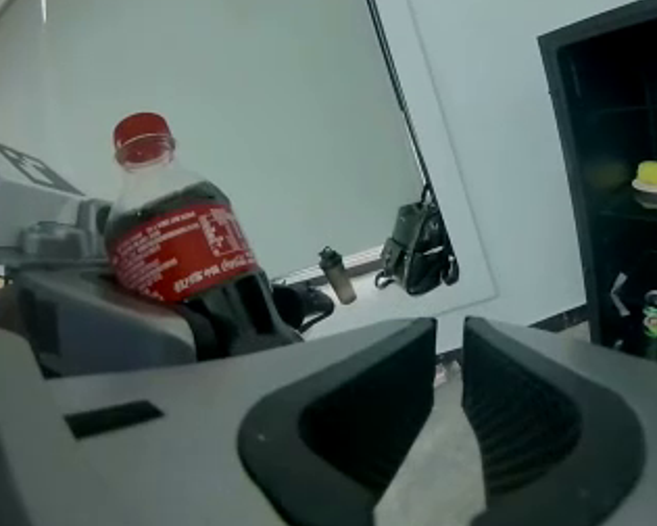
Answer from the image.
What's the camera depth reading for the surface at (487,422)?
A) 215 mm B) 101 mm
B) 101 mm
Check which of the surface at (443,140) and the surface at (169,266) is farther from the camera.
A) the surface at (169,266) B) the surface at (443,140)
B) the surface at (443,140)
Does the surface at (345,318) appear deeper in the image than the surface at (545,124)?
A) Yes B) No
A) Yes
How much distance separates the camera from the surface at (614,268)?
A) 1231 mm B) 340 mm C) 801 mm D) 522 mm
D) 522 mm
